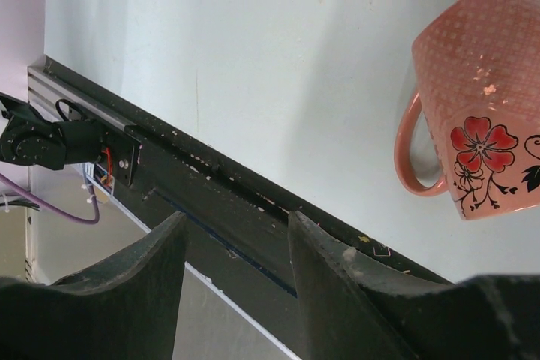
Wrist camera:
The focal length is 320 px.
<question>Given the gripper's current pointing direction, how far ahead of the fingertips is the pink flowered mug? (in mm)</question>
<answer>59 mm.</answer>
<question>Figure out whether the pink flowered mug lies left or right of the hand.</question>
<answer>Right.</answer>
